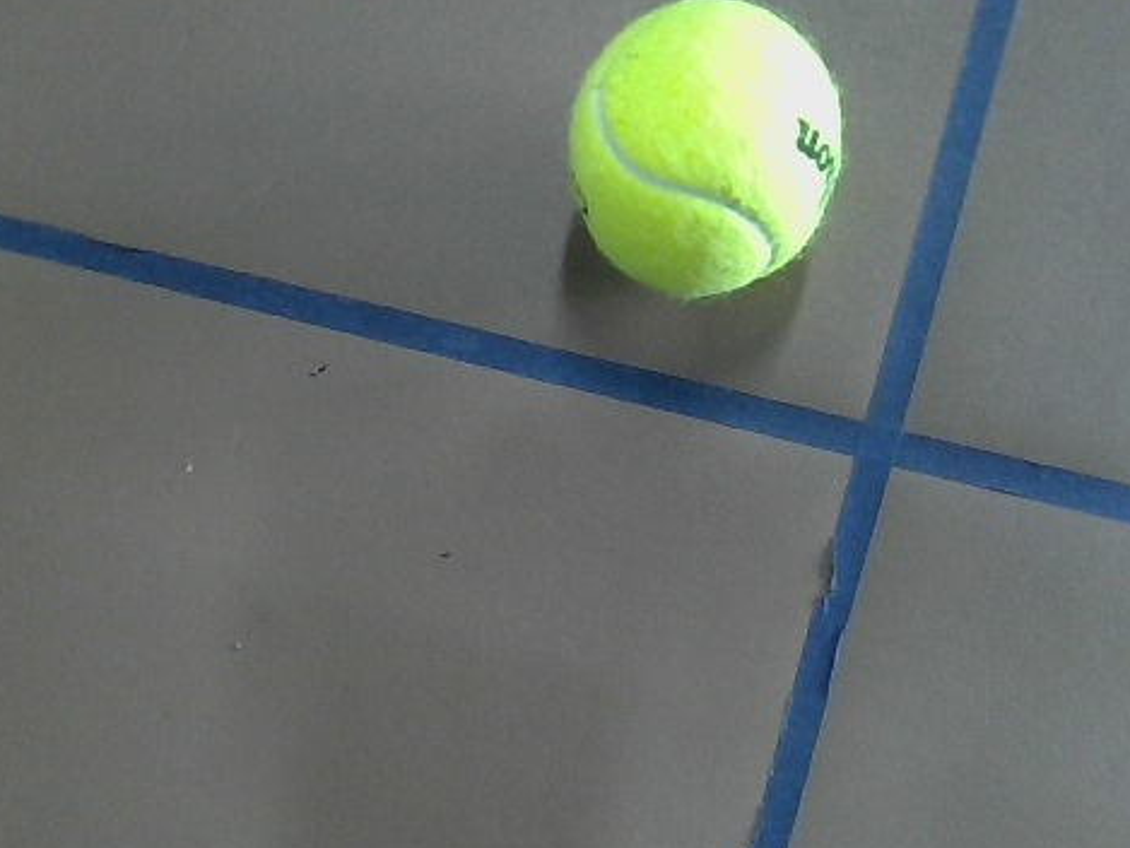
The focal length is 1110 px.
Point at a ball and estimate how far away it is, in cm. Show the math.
Location: (702, 143)
Opposite edges: (569, 152), (839, 140)
Size in the image = √((839 − 569)² + (152 − 140)²) = 270 px
Actual size ≈ 6.3 cm
Depth = focal length × actual size / size in the image = 1110 × 6.3 / 270 = 25.9 cm
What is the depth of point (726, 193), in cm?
25.2
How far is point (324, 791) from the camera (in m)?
0.325
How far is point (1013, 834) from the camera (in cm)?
30.4
